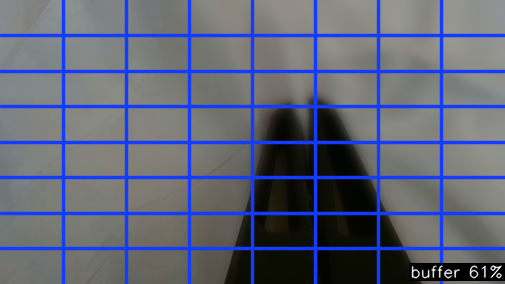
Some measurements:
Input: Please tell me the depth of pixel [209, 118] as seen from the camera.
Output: 17.2 cm
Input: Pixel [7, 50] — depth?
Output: 19.2 cm
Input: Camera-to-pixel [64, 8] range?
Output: 18.4 cm
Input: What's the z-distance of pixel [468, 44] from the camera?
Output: 19.0 cm
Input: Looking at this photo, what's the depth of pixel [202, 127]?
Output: 17.2 cm
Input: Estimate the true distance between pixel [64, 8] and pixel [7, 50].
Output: 3.6 cm
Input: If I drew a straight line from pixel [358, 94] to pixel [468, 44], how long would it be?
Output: 7.2 cm
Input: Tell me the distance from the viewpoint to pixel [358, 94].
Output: 16.9 cm
